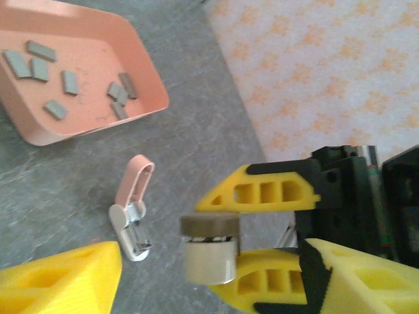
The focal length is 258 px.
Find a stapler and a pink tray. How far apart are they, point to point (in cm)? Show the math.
Stapler: pixel (131, 219), depth: about 26.4 cm
Pink tray: pixel (147, 85), depth: about 35.1 cm
Difference in the image plane: about 16.1 cm
Depth difference = 35.1 - 26.4 = 8.7 cm
Straight-line distance = sqrt(difference in the image plane^2 + depth difference^2) = sqrt(16.1^2 + 8.7^2) = 18.3 cm
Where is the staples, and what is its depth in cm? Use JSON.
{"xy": [39, 69], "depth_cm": 25.3}
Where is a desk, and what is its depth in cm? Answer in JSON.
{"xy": [197, 144], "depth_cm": 44.8}
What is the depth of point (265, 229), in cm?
54.8
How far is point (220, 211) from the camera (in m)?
0.136
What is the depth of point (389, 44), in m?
0.569
